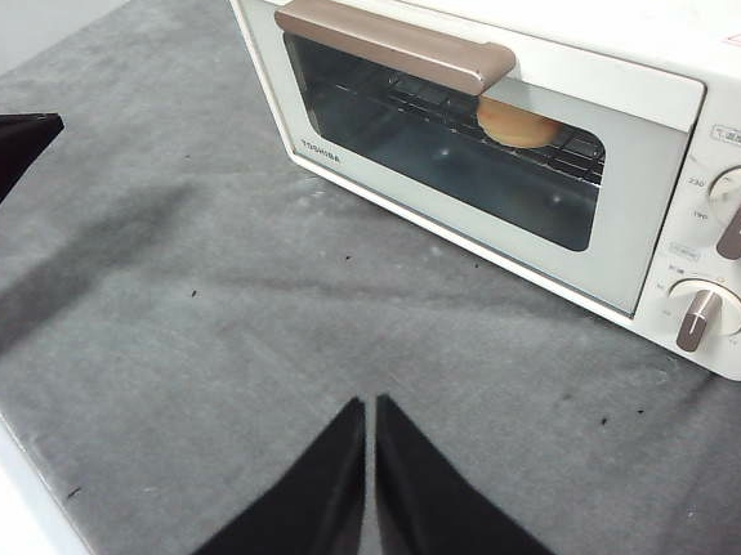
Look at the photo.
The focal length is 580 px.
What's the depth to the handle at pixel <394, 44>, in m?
The handle at pixel <394, 44> sits about 0.279 m away.
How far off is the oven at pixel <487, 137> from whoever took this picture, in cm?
Roughly 34.8 cm from the viewpoint.
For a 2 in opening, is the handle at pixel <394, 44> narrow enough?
Yes.
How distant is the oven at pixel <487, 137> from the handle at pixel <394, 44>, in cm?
About 9.5 cm, straight-line.
